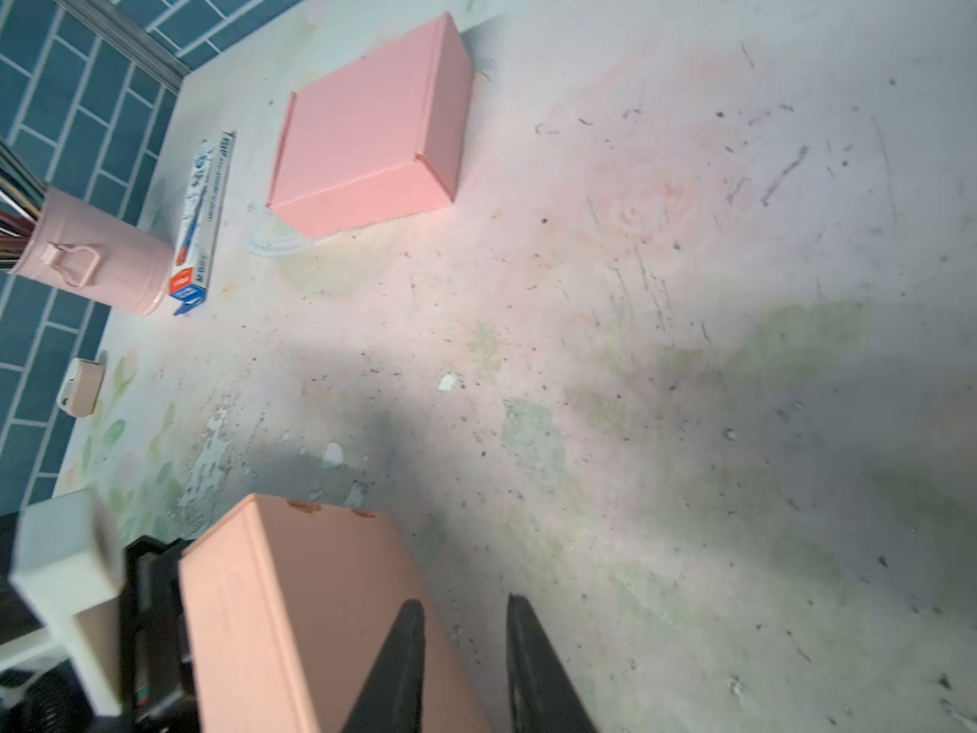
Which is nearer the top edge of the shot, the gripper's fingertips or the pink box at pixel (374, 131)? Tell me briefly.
The pink box at pixel (374, 131) is nearer the top of the shot than the gripper's fingertips.
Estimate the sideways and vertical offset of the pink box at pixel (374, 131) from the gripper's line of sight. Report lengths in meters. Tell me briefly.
Move 0.054 m left and 0.104 m up.
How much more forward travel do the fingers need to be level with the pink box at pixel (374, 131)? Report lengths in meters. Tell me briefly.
0.259 m more.
